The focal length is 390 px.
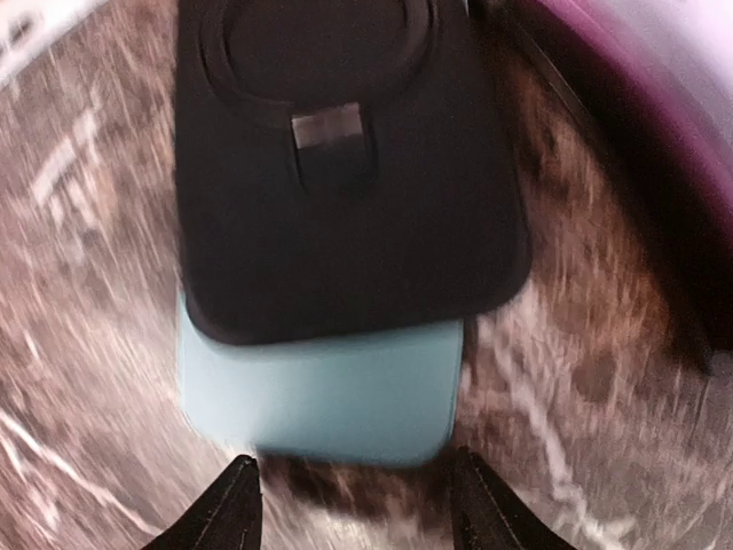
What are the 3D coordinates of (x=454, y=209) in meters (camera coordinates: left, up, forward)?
(-0.020, 0.013, 0.076)

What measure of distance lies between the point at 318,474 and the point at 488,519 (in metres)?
0.048

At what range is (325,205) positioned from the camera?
0.078m

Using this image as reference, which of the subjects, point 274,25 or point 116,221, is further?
point 116,221

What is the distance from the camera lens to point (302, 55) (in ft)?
0.259

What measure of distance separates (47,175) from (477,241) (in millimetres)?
138

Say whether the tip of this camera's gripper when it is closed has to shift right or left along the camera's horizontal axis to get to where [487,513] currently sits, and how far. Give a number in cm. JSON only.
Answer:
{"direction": "right", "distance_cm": 2.8}

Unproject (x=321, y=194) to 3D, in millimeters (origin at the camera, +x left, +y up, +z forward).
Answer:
(7, 16, 78)

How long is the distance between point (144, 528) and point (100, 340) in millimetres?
67

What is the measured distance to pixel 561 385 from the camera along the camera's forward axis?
0.308 ft

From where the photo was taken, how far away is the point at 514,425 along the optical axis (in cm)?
9.5

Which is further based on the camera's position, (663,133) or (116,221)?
(116,221)

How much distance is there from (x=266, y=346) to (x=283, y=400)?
19 millimetres

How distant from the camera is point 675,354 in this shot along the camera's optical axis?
0.091m

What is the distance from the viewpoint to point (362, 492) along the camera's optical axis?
97 millimetres

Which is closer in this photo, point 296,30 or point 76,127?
point 296,30

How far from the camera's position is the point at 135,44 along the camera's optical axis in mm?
103

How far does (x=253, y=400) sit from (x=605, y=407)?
97 millimetres

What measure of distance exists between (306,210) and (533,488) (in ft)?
0.320

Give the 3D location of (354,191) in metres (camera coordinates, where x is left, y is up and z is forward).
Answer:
(0.000, 0.017, 0.078)

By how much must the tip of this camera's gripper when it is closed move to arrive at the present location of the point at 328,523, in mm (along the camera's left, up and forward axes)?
(8, -19, 4)

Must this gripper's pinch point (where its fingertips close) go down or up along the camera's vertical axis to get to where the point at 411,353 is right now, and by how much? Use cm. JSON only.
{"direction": "up", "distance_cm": 3.4}

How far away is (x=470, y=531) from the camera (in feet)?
0.266

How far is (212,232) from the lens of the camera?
8.1cm

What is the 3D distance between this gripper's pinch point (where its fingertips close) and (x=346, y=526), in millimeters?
21
